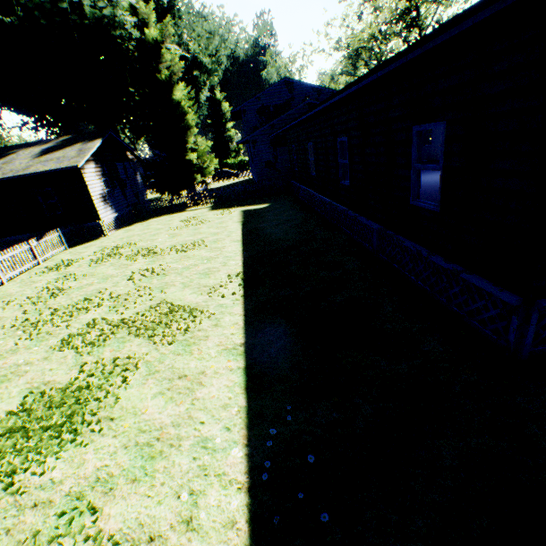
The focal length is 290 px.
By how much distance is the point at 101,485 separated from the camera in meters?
3.72

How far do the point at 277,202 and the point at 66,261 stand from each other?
13.2 metres

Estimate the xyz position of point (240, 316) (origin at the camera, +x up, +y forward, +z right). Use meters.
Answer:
(-1.06, 7.04, -0.80)

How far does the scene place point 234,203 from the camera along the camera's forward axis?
76.9 feet

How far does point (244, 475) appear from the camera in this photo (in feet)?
11.6

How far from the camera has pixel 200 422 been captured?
4376 millimetres

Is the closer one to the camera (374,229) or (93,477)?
(93,477)

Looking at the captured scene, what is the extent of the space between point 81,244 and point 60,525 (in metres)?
18.1

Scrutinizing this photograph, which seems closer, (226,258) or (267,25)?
(226,258)

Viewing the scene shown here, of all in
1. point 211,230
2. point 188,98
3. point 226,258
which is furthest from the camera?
point 188,98

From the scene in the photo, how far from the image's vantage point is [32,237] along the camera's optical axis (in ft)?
61.7

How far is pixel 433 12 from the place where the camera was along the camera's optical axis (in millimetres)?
36896

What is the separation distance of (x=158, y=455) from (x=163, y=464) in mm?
175

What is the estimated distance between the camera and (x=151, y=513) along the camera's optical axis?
3.32 m

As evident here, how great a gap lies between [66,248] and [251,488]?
61.8 feet

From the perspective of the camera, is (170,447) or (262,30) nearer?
(170,447)

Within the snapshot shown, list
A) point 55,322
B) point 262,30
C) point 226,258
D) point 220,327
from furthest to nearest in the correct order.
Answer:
point 262,30, point 226,258, point 55,322, point 220,327

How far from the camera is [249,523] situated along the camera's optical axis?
3.08 meters

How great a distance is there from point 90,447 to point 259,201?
19.9 metres

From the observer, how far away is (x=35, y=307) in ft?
31.9

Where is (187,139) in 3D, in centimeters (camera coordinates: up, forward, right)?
(1234, 2644, -783)

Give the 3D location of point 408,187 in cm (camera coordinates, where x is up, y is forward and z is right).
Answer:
(195, 650, 309)

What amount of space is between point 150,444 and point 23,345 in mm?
5721
